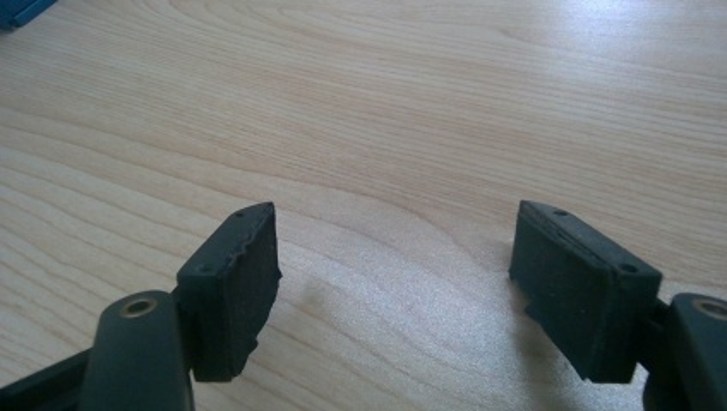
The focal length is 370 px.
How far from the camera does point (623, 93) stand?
0.133 metres

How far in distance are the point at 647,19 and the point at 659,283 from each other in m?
0.144

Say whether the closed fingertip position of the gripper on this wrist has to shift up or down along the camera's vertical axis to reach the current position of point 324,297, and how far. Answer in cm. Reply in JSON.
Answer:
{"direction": "down", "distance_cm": 1.9}

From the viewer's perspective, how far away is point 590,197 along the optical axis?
0.113m

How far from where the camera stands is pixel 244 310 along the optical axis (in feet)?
0.237

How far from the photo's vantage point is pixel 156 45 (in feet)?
0.669

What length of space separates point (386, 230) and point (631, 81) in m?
0.107

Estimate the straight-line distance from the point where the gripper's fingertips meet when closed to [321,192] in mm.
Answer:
32

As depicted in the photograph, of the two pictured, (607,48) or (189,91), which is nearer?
(607,48)

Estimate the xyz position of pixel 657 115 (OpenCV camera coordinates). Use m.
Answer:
(0.101, -0.031, 0.125)

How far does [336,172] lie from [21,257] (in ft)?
0.400

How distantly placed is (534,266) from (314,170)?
82 mm

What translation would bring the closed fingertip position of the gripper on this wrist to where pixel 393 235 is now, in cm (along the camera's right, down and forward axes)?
(0.1, 0.1, 0.5)

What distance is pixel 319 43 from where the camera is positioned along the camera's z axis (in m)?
0.179

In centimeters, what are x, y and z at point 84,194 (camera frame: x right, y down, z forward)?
(-11.3, -0.5, 15.0)

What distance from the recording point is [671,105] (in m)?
0.127

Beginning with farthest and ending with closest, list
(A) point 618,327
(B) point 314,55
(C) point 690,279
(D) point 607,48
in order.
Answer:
(B) point 314,55 > (D) point 607,48 > (C) point 690,279 > (A) point 618,327

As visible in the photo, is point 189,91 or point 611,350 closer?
point 611,350

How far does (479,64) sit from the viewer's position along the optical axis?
0.501ft

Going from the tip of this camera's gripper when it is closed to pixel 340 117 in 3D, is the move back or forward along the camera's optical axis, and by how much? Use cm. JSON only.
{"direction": "forward", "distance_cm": 3.7}

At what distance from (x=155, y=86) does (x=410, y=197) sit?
0.144 meters

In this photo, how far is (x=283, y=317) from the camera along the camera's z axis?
109mm

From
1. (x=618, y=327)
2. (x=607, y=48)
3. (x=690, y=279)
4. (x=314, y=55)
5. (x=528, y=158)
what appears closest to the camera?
(x=618, y=327)

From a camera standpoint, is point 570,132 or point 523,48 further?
point 523,48

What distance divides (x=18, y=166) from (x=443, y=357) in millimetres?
198

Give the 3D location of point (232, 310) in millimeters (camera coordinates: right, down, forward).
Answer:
(-23, 19, 66)

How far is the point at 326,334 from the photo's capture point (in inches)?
4.10
